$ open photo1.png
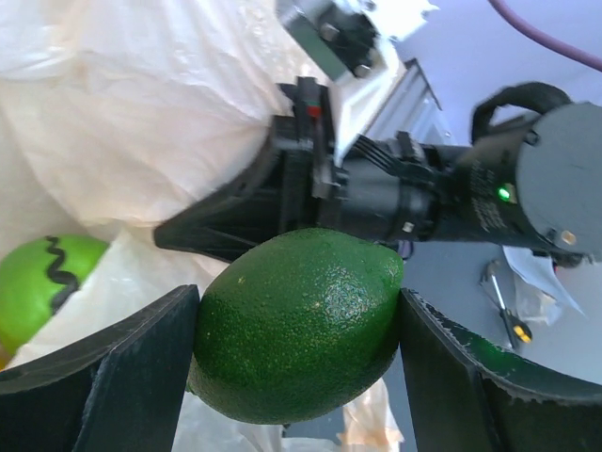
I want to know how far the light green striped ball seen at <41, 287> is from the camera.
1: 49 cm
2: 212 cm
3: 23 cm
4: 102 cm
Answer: 3
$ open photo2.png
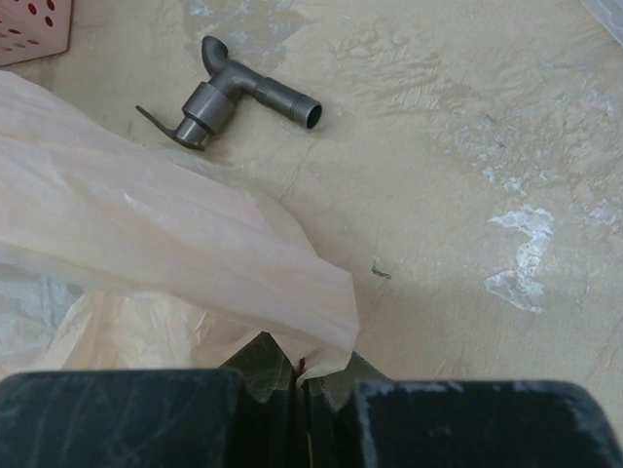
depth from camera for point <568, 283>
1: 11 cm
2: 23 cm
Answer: 2
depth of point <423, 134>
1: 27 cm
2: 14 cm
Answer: 1
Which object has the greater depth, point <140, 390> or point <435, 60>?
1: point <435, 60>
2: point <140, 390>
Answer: 1
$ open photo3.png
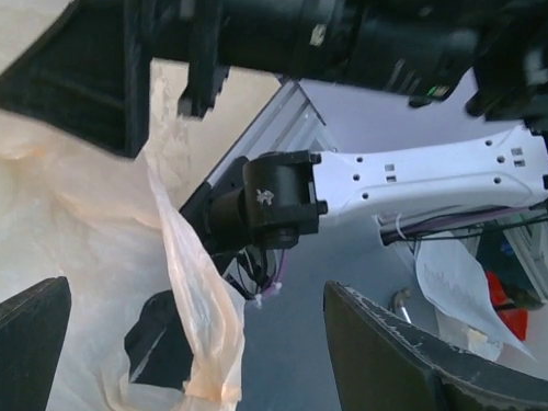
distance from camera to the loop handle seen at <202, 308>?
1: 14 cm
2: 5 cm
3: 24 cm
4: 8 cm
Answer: 3
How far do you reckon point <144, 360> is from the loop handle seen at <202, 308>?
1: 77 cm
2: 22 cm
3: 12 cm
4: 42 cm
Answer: 2
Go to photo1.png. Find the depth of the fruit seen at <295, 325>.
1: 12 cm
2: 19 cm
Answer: 1
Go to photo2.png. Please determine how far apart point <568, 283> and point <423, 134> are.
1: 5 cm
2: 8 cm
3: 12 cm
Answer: 3
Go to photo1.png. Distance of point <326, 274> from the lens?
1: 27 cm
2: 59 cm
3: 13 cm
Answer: 3
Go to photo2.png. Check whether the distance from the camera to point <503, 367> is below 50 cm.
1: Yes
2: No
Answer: 1
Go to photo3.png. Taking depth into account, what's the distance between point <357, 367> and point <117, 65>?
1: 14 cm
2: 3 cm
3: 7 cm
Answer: 1
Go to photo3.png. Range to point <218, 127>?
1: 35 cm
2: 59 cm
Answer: 2
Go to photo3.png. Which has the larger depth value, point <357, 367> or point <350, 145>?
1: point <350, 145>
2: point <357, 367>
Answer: 1
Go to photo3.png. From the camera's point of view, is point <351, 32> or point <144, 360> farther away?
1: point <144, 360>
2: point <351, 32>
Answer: 1
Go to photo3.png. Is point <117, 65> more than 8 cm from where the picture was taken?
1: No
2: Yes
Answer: 2
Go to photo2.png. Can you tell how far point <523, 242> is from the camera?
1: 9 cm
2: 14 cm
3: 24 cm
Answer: 3
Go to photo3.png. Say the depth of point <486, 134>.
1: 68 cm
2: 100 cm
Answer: 1
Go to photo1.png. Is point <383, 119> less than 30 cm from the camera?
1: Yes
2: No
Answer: 2
